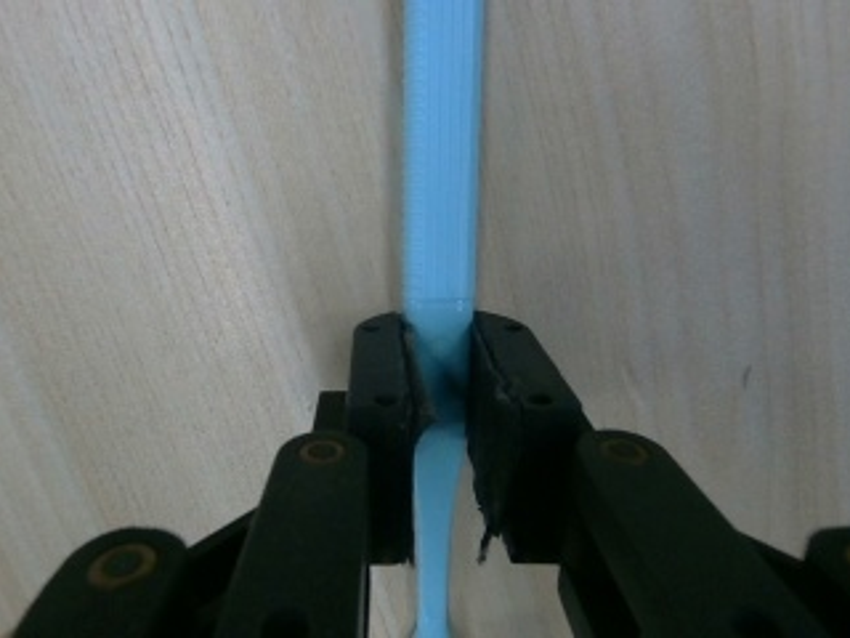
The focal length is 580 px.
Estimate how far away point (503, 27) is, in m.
0.099
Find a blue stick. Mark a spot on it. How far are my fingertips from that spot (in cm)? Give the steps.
Where the fingertips would meet: at (439, 357), depth ≈ 11.4 cm
Blue stick: at (442, 200), depth ≈ 8.6 cm
Ahead = object depth - fingertip depth = 8.6 - 11.4 = -2.8 cm
Right of the fingertips ≈ -0.2 cm
Down from the fingertips ≈ -2.5 cm
Straight-line distance = √(ahead² + right² + down²) = √((-2.8)² + (-0.2)² + (-2.5)²) = 3.8 cm
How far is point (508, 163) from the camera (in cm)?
10.4
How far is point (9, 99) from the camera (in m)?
0.099
